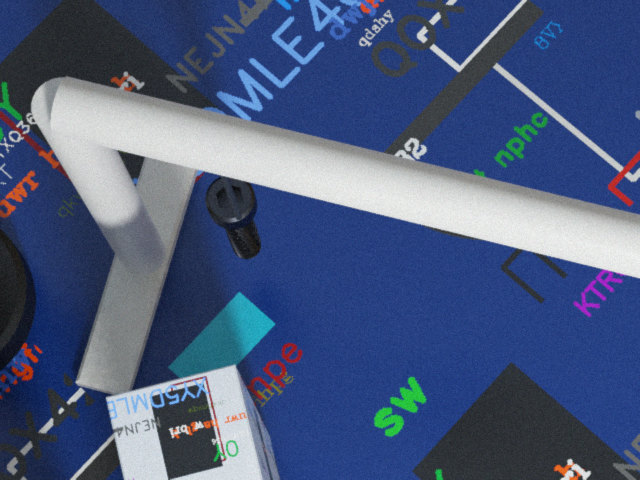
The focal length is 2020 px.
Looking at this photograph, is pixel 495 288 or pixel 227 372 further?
pixel 495 288

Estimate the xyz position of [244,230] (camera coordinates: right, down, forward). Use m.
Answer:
(-0.039, -0.005, 1.032)

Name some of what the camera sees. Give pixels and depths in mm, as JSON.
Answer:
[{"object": "bolt", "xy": [226, 217], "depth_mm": 995}]

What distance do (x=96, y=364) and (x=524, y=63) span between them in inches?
11.73

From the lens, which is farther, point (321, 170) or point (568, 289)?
point (568, 289)

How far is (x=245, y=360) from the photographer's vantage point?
1.12m

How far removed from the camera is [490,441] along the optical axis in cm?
110.1

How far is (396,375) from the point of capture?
1114 millimetres

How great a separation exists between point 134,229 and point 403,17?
0.23 metres

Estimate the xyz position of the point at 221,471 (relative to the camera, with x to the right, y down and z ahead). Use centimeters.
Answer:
(-4.4, 10.4, 91.1)

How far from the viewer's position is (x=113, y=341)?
43.98 inches

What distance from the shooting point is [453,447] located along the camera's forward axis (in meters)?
1.10

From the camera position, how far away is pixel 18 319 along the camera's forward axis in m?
1.10

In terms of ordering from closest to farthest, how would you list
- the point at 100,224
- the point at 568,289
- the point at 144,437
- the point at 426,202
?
1. the point at 426,202
2. the point at 144,437
3. the point at 100,224
4. the point at 568,289

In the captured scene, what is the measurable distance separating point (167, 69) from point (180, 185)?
7.6 centimetres

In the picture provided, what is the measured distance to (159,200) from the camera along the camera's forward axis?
1.14 m

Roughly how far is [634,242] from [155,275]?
35.8 centimetres

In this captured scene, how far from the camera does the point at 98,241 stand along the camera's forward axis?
114.6 cm
